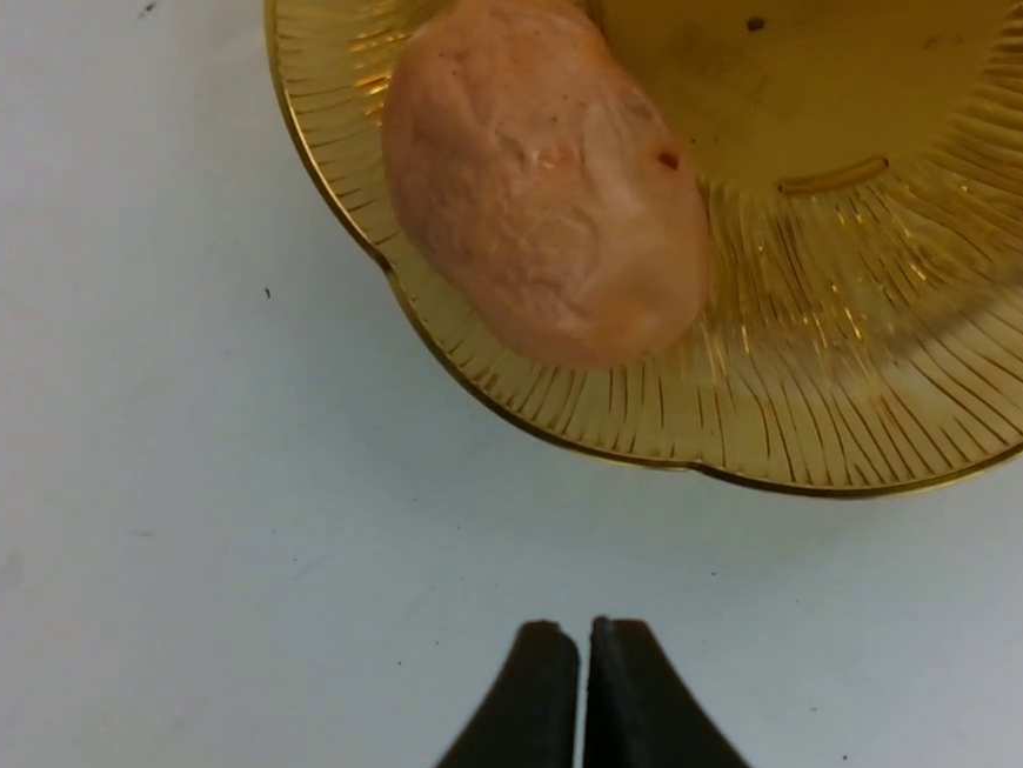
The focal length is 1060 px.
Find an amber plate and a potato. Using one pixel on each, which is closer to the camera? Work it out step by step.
Amber plate: pixel (1003, 172), depth ≈ 26.4 cm
Potato: pixel (537, 168), depth ≈ 22.1 cm
Compare the depths: 22.1 < 26.4
Closer: potato
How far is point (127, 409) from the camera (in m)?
0.325
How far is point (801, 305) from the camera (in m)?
0.275
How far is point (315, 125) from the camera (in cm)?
25.5
